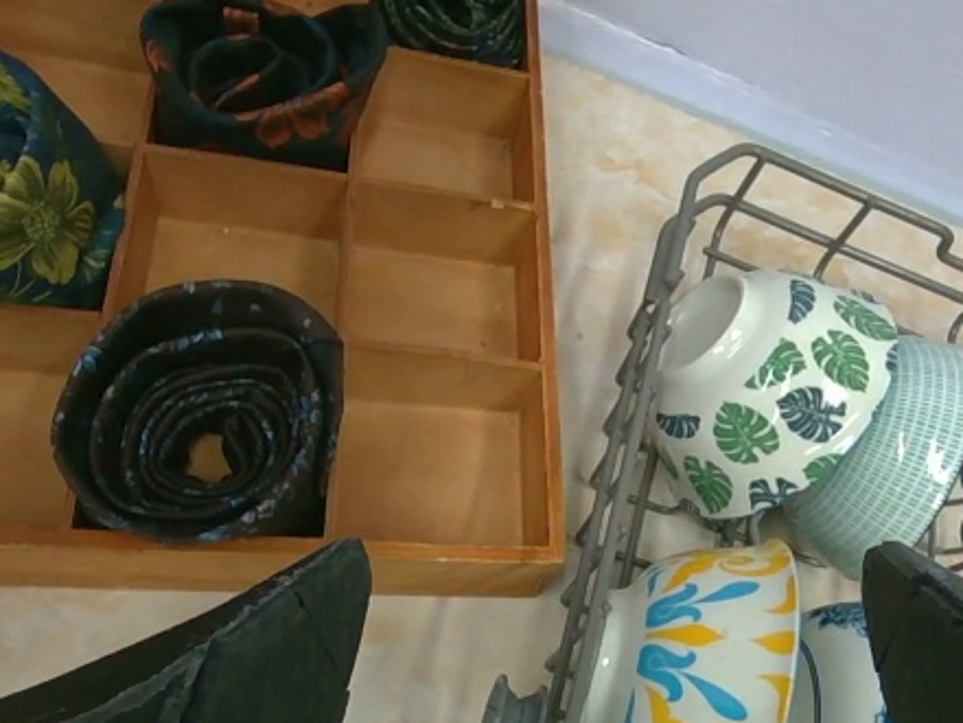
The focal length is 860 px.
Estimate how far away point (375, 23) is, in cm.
37.1
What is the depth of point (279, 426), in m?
0.321
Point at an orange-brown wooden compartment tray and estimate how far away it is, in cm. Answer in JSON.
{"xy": [416, 246], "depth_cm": 41.0}
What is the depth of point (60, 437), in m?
0.267
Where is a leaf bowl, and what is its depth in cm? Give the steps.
Location: (778, 360)
Edges: (738, 516), (798, 276)
Apparent span = √((798 - 738)² + (516 - 276)²) = 247 px
Actual span ≈ 9.8 cm
Distance from the camera = focal length · actual span / apparent span = 860 · 9.8 / 247 = 34.1 cm
